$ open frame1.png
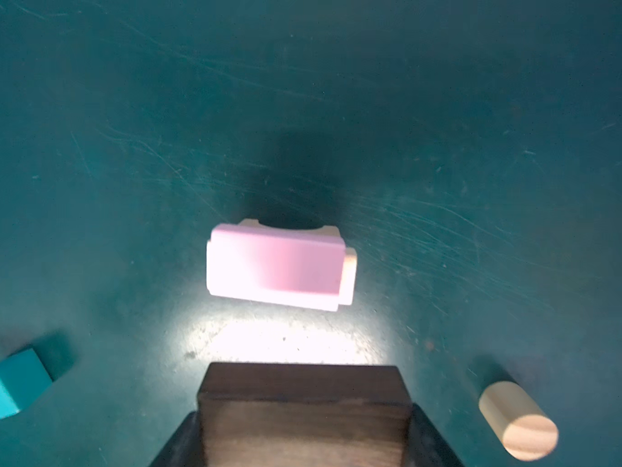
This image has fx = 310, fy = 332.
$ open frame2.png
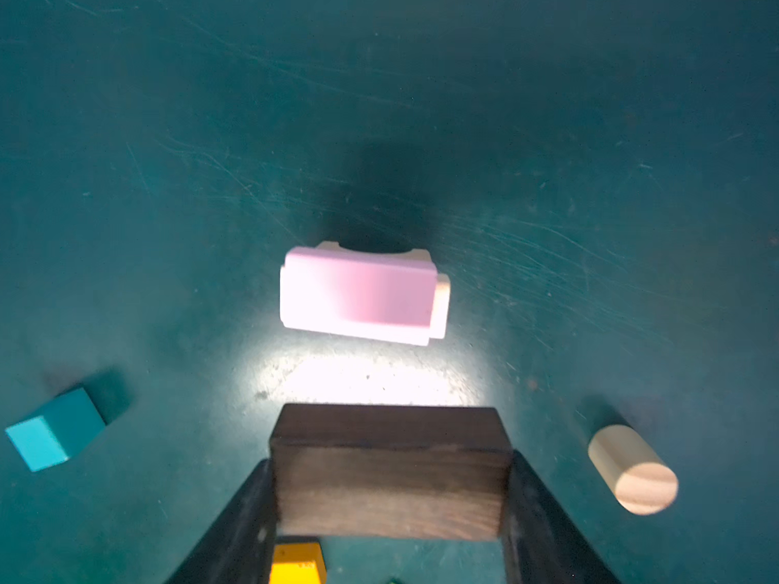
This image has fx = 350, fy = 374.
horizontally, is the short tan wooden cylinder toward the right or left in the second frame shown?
right
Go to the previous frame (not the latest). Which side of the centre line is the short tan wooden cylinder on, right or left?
right
